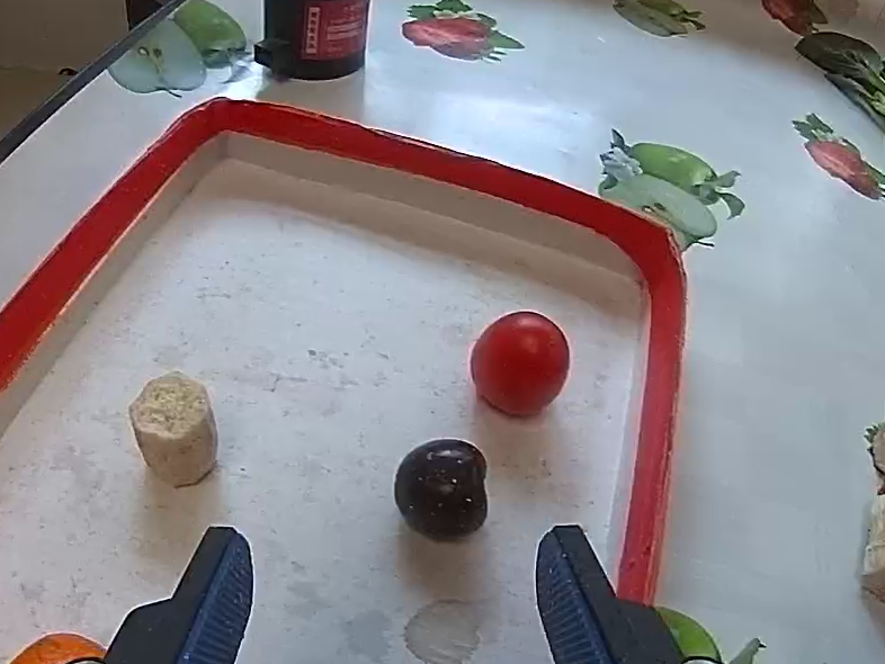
Operator: From which side should air be blown at the beige chunk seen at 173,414 to move it toward the photo's middle, right or left?
Robot: Left
Operator: After the wrist spins the camera half a turn around its viewing axis, where would the red tomato seen at 524,353 be relative to the beige chunk: right or left?
Robot: Left
